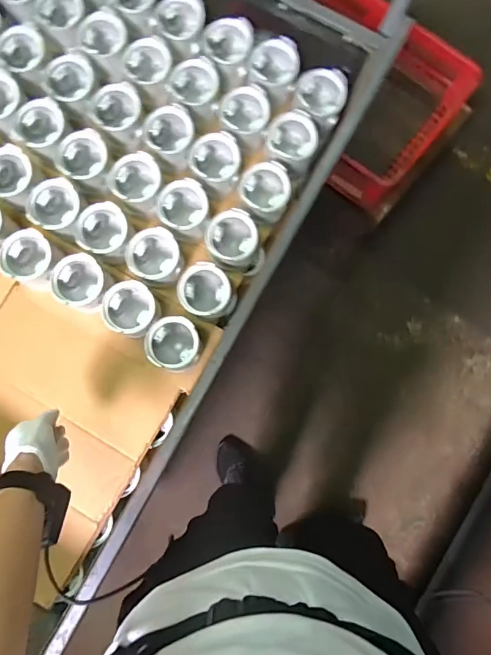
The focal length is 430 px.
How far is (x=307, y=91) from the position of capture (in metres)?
0.76

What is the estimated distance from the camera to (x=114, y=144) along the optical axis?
0.76 meters

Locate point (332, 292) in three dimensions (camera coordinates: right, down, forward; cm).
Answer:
(27.2, -10.9, 134.5)

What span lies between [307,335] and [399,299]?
31.1cm

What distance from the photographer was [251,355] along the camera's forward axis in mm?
1245

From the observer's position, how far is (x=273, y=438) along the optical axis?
1232mm

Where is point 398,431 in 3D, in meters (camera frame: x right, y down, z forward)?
(0.456, 0.312, 1.279)

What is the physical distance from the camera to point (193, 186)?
71.3 cm

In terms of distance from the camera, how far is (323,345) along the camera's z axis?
1291mm

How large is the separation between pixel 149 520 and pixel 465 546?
76.3cm

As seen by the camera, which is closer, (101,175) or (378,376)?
(101,175)

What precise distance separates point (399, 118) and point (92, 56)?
87.4 cm

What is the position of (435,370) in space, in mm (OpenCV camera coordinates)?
(568, 129, 1279)

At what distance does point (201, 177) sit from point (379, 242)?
0.78 metres

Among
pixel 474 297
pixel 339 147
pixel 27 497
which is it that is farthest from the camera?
pixel 474 297

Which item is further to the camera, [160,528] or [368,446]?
[368,446]

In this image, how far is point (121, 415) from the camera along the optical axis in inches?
29.76

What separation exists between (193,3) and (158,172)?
0.31 meters

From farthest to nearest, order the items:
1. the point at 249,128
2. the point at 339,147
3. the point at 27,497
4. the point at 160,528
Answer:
the point at 160,528
the point at 249,128
the point at 339,147
the point at 27,497

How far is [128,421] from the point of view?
75.4 cm

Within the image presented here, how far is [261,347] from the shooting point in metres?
1.24

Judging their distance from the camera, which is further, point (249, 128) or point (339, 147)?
point (249, 128)

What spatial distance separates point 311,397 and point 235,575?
0.88 m
